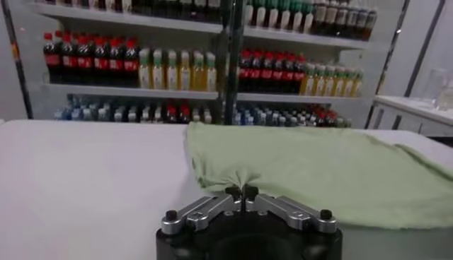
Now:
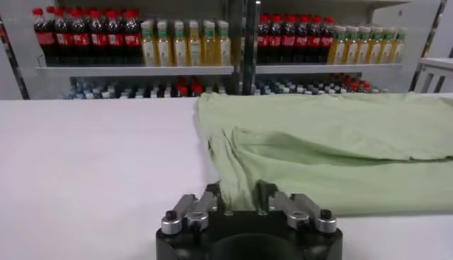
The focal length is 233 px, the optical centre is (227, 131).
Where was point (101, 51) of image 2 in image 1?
[102, 73]
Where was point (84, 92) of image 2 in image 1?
[81, 107]
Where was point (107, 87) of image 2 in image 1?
[103, 104]
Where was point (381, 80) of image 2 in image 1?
[345, 111]
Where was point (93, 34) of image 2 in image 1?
[95, 59]
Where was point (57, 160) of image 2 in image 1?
[90, 167]
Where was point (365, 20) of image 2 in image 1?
[334, 58]
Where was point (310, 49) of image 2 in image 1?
[284, 81]
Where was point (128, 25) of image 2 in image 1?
[127, 52]
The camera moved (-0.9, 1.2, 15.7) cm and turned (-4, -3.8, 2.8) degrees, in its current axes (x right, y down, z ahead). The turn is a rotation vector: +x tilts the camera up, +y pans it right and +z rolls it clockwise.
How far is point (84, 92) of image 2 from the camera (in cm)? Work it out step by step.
Match in image 1: (81, 107)
Lens distortion: small
Corrected for the turn = (81, 107) rotated by (4, 3.8, -2.8) degrees = (99, 98)
Disparity in x = 99 − 84 = 15 px
Pixels from centre = 99 − 227 = -128 px
Depth = (focal length × move right − pixels from centre × move ahead) ÷ disparity = (233 × (-0.9) − (-128) × 15.7) ÷ 15 = (-209.7 − (-2009.6)) ÷ 15 = 1799.9 ÷ 15 = 120.0 cm
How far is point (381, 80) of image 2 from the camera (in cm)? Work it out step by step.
Match in image 1: (345, 111)
Lens distortion: small
Corrected for the turn = (345, 111) rotated by (4, 3.8, -2.8) degrees = (365, 87)
Disparity in x = 365 − 381 = -16 px
Pixels from centre = 365 − 227 = 138 px
Depth = (focal length × move right − pixels from centre × move ahead) ÷ disparity = (233 × (-0.9) − 138 × 15.7) ÷ (-16) = (-209.7 − 2166.6) ÷ (-16) = -2376.3 ÷ (-16) = 148.5 cm
